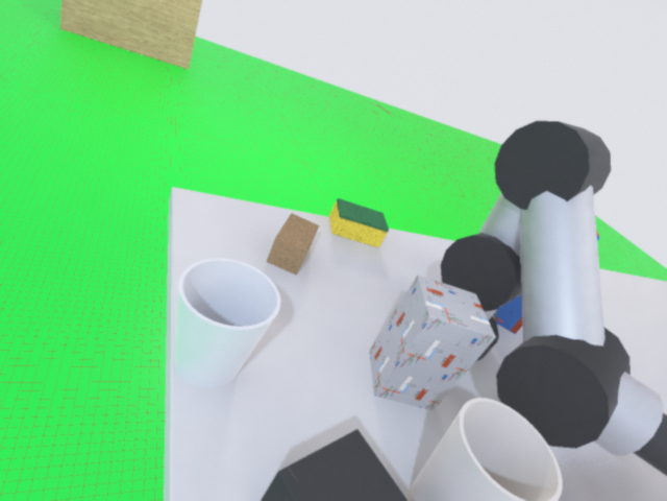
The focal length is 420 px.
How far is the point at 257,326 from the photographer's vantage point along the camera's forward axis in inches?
12.87

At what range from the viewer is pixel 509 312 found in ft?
2.099

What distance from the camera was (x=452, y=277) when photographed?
0.519 meters

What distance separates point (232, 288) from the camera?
0.390 meters

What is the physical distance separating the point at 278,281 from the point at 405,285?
212 mm

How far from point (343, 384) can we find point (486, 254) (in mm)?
221

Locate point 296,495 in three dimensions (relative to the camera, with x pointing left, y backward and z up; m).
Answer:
(0.023, -0.266, -0.155)

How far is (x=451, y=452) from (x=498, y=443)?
69 mm

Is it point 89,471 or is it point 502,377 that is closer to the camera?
point 502,377

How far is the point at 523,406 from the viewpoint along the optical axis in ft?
1.275

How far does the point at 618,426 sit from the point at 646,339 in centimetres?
59.3

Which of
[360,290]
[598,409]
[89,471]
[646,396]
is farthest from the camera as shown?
[89,471]

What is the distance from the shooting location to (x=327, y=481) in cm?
28.1

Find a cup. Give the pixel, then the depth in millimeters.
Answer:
(223, 303), 396 millimeters

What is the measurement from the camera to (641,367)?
28.54 inches

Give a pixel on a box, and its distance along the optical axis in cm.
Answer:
[428, 343], 39.7 cm

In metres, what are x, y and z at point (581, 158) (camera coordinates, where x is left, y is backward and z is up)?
(-0.241, -0.407, 0.090)

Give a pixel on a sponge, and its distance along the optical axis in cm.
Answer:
(357, 222), 66.9 cm

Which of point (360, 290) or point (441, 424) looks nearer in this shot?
point (441, 424)

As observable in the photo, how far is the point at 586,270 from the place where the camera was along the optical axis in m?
0.401
